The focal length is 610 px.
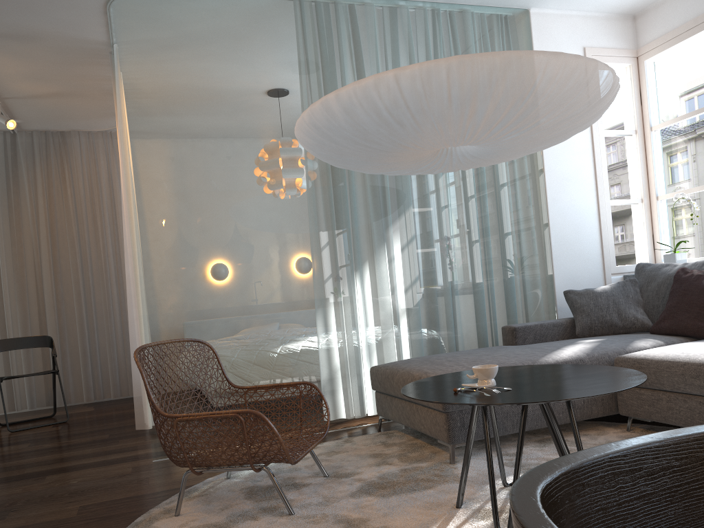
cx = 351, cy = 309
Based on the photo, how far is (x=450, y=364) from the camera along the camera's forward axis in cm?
319

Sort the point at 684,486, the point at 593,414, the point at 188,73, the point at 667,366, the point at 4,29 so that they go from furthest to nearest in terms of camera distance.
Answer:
the point at 4,29 > the point at 188,73 > the point at 593,414 > the point at 667,366 > the point at 684,486

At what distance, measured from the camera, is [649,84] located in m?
21.2

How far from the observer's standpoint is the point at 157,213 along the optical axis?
3.54 metres

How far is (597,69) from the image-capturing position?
7.59 ft

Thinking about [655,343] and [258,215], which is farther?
[258,215]

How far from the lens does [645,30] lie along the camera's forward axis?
4602 millimetres

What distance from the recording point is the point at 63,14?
384 cm

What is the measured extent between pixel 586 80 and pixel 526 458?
1.64 metres

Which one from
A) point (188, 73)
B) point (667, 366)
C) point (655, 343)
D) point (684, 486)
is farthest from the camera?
point (188, 73)

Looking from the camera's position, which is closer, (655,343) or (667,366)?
(667,366)

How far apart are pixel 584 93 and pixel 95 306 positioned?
5.27 m

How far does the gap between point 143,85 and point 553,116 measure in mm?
2346

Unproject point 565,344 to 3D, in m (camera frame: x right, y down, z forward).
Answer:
(1.25, 0.20, 3.56)

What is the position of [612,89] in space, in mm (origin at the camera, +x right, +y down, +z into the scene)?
(1062, -901, 2482)

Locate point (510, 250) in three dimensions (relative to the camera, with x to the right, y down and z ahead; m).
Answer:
(1.12, -0.42, 4.31)

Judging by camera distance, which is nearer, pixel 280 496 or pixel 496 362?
pixel 280 496

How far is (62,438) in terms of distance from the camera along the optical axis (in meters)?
4.51

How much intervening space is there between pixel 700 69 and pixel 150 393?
31.7 m

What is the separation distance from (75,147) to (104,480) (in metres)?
4.11

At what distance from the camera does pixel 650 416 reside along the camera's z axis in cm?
293

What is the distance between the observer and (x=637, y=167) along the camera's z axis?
71.1ft

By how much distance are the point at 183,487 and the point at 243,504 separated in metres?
0.26
